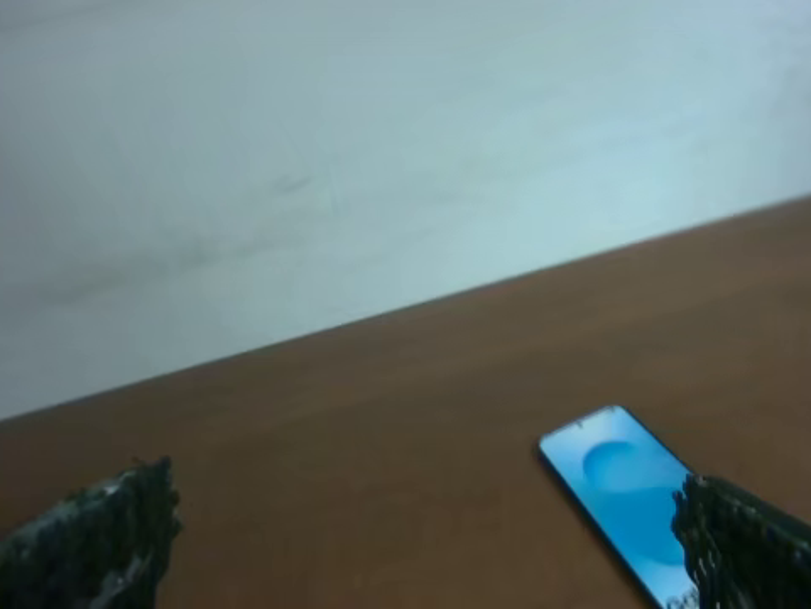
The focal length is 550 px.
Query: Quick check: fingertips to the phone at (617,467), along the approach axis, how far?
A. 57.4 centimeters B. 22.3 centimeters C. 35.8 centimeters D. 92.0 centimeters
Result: B.
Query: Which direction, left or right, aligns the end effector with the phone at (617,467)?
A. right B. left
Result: A.
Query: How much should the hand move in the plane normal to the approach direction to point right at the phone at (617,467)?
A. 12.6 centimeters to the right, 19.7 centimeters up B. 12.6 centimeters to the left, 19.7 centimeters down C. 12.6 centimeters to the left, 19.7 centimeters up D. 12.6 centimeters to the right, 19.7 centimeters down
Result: D.
